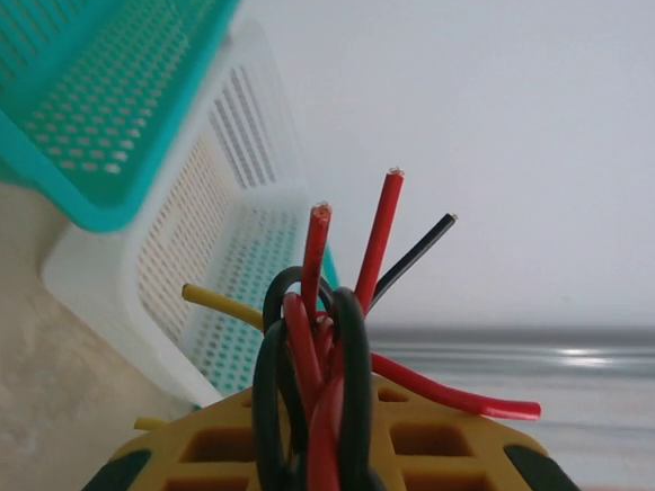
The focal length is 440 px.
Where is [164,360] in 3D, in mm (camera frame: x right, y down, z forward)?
(-100, 71, 268)

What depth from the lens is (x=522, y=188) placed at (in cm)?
69.1

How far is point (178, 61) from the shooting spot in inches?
12.59

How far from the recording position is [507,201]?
71.3 centimetres

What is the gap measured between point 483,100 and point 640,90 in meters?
0.190

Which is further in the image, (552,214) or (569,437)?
(569,437)

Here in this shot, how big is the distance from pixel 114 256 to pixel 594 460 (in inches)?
34.79

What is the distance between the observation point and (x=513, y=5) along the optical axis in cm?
50.5

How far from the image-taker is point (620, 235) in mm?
733

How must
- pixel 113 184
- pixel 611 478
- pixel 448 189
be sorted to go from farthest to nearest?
pixel 611 478, pixel 448 189, pixel 113 184

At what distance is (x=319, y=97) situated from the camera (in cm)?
62.5

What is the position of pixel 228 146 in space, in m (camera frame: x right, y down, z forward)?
(-0.124, -0.124, 0.546)

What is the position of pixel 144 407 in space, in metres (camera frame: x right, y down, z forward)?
(-0.171, 0.151, 0.408)

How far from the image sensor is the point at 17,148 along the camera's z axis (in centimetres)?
17.3

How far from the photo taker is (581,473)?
0.774m

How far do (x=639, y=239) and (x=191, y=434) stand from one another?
855mm

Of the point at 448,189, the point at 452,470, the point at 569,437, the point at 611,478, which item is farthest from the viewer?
the point at 569,437

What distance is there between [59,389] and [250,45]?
0.361 metres

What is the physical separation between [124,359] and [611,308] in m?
0.885

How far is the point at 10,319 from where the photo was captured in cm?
27.9

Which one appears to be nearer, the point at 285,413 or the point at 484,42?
the point at 285,413

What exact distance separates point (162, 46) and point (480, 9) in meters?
0.379

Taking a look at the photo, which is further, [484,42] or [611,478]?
[611,478]
